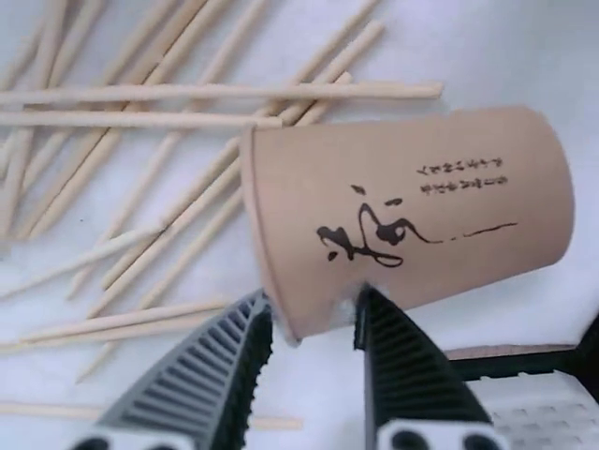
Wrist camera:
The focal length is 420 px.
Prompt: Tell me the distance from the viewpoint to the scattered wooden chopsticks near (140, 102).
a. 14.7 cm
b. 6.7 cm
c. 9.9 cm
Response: a.

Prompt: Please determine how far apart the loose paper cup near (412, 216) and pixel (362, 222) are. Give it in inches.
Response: 0.6 in

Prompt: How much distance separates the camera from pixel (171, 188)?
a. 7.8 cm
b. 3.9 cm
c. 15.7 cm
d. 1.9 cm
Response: c.

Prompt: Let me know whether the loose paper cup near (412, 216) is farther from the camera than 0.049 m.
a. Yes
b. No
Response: a.

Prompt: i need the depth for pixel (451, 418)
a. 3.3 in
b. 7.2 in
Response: a.

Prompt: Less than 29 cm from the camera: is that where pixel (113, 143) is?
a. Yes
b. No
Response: a.

